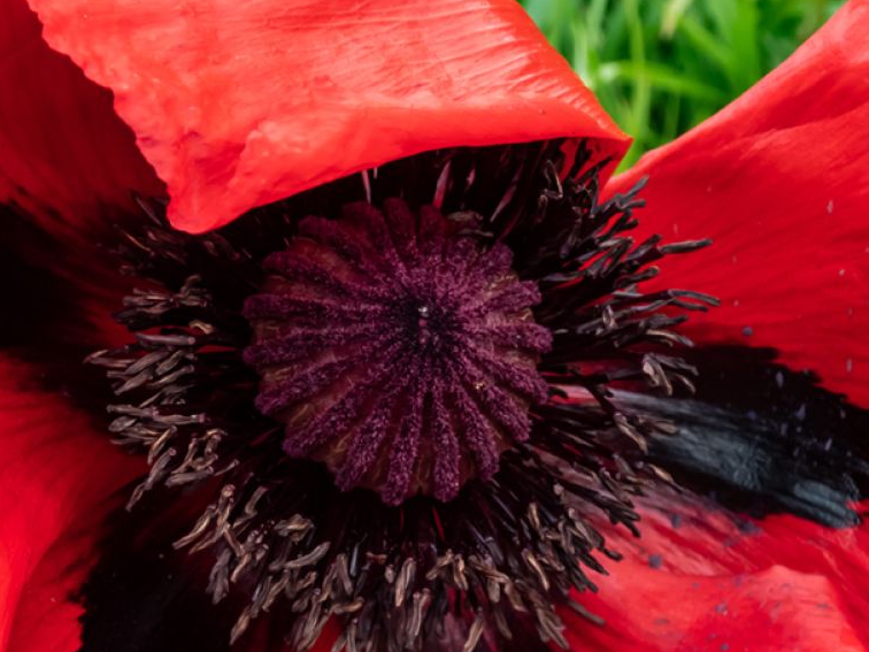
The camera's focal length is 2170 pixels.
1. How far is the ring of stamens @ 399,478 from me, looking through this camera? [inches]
6.5in
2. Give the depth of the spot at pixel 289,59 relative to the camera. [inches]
5.4in
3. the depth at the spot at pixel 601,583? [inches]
7.1in
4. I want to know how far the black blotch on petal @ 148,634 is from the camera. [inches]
6.7in
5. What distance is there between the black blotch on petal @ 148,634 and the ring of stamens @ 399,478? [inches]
0.9in
